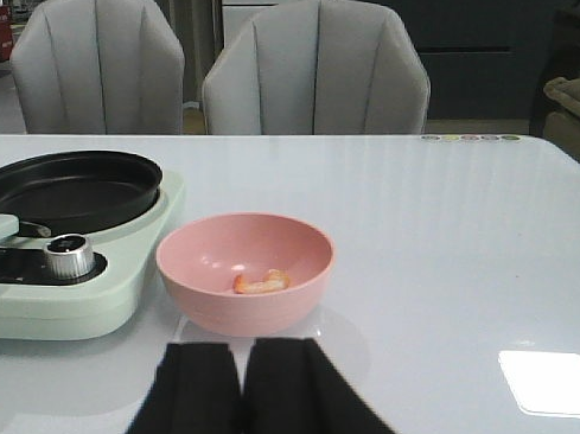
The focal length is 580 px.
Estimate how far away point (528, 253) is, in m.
0.54
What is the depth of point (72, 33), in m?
1.71
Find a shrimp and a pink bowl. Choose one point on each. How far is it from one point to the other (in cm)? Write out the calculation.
Shrimp: at (274, 280), depth ~ 45.2 cm
Pink bowl: at (201, 256), depth ~ 47.1 cm
Offset in the image plane ~ 6.0 cm
Depth offset = 47.1 - 45.2 = 1.9 cm
Straight-line distance = sqrt(offset in the image plane**2 + depth offset**2) = sqrt(6.0**2 + 1.9**2) = 6.3 cm
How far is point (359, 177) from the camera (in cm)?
72.7
